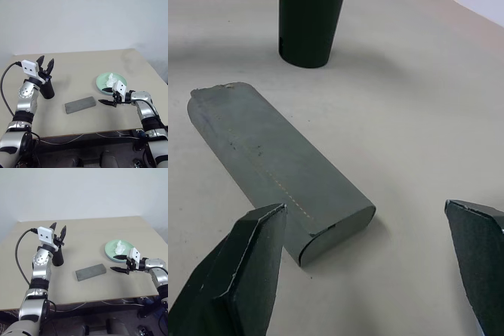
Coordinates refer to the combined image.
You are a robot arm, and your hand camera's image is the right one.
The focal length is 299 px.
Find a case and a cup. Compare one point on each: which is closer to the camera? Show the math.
Case: pixel (280, 177), depth: about 16.1 cm
Cup: pixel (308, 30), depth: about 27.6 cm
Depths: 16.1 < 27.6
Closer to the camera: case
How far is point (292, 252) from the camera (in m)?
0.151
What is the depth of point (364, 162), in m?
0.226
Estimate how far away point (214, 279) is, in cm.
6.3
